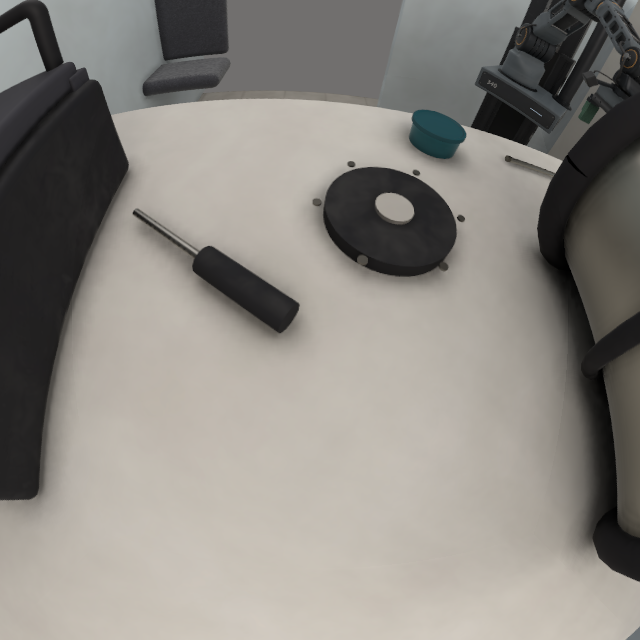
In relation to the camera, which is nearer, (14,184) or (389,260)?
(14,184)

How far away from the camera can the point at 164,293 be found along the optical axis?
1.079 feet

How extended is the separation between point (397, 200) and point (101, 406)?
0.428m

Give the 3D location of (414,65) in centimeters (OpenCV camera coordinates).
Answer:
(53.0, -142.7, 131.5)

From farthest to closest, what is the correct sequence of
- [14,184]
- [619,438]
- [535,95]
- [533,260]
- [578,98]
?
[578,98], [535,95], [533,260], [619,438], [14,184]

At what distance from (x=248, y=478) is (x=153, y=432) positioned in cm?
10.3

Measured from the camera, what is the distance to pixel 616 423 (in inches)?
9.72

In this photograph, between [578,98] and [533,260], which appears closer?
[533,260]

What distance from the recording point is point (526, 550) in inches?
9.34

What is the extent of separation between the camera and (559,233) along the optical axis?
1.098ft

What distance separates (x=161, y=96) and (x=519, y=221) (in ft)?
5.775

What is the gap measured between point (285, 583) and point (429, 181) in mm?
561

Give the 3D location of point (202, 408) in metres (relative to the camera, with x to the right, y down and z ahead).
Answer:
(-0.113, 0.085, 0.282)

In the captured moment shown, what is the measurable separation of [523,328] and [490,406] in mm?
124

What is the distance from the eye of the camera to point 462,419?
0.987ft

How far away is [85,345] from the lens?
0.292 m

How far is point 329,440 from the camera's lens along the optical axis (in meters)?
0.282

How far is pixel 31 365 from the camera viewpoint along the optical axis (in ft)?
0.746

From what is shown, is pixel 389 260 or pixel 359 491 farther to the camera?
pixel 389 260

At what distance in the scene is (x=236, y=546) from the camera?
9.07 inches

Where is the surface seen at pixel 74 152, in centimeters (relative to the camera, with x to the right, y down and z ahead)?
(-29.3, -20.0, 25.9)

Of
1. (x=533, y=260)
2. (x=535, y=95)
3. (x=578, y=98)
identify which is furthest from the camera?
(x=578, y=98)

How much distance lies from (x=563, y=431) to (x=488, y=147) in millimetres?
568
